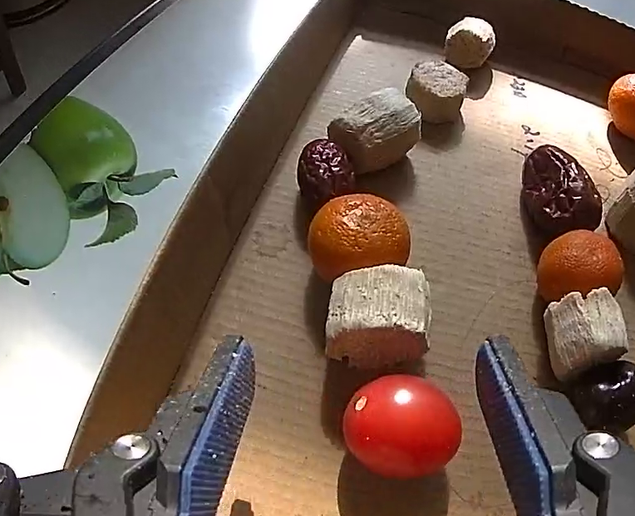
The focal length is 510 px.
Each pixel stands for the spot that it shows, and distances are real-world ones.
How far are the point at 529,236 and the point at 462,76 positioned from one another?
82mm

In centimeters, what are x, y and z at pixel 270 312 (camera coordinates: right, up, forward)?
(-1.6, -1.8, 17.0)

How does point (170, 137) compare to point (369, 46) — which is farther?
point (369, 46)

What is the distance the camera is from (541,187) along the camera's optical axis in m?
0.18

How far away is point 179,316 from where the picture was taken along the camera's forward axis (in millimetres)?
152

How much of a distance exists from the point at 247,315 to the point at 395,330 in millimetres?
54

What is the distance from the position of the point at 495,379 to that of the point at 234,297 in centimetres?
9.6

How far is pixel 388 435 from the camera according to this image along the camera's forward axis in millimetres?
119

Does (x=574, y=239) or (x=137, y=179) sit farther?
(x=137, y=179)

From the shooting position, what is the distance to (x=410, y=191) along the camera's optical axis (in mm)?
200

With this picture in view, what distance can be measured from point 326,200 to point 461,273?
0.183 ft

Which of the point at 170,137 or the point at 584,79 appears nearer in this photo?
the point at 170,137

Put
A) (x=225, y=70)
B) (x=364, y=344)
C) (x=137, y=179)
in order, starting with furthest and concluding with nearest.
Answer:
(x=225, y=70) → (x=137, y=179) → (x=364, y=344)

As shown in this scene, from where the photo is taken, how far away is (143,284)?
132 mm

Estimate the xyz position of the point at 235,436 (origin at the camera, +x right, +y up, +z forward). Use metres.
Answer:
(-0.018, -0.038, 0.105)

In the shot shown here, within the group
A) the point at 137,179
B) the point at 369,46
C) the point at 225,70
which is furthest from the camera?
the point at 369,46

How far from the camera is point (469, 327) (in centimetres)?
16.9

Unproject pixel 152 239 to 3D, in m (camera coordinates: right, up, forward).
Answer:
(-0.061, 0.006, 0.182)

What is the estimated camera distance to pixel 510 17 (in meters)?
0.25

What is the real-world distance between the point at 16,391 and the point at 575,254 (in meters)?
0.19

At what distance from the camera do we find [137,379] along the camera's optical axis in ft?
0.44

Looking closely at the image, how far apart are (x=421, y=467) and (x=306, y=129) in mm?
149

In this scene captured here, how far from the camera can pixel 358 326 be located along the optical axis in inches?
5.50
